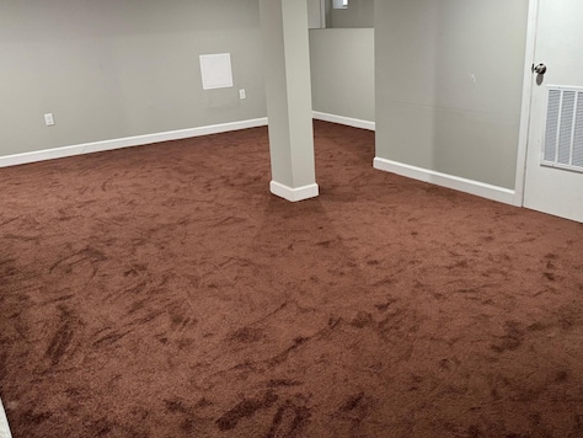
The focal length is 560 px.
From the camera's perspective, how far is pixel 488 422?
217cm

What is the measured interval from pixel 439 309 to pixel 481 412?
0.81 metres

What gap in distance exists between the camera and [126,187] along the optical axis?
550 centimetres

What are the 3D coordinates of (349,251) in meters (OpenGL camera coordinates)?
(0.40, -0.22, -3.78)

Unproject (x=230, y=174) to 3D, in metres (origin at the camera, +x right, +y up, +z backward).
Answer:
(-0.62, 0.46, -5.75)

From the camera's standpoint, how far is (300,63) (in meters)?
4.52

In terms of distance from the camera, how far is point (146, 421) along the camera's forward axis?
2.33m

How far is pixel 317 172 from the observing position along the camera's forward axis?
5.70 m

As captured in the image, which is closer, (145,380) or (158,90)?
(145,380)

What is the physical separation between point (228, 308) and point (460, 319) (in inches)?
49.5

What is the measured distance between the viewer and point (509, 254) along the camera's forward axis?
11.9 ft

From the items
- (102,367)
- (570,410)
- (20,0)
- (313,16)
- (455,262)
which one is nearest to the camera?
(570,410)

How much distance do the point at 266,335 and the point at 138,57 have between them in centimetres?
513

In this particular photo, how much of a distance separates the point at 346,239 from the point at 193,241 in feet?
3.62

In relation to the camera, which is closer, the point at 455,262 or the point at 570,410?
the point at 570,410

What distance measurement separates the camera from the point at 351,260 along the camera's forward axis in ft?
11.9

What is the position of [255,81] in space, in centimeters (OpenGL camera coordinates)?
(-50, 192, -782)

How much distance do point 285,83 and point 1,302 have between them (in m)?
2.56

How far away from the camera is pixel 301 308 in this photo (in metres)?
3.10

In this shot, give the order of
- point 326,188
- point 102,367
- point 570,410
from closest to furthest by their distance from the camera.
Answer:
point 570,410
point 102,367
point 326,188

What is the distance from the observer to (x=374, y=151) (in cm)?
639

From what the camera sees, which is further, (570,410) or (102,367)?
(102,367)

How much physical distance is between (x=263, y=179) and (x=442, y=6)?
2.26 metres
